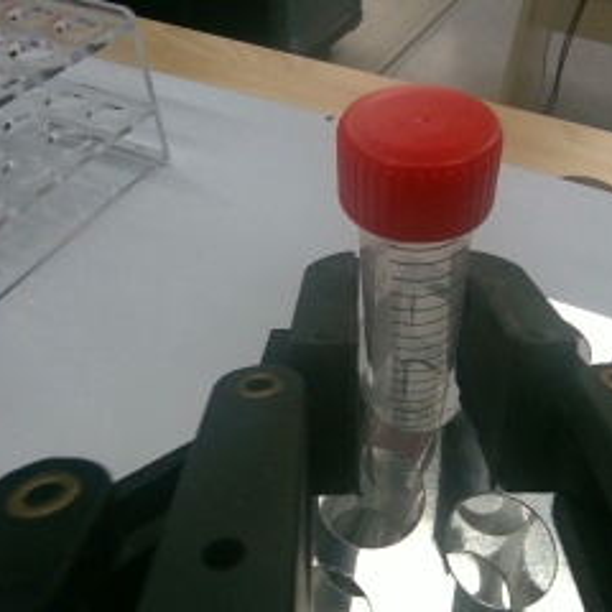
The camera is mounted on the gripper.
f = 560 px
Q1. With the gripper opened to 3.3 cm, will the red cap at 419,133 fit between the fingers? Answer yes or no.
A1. Yes.

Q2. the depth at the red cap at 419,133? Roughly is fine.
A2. 6 cm or so.

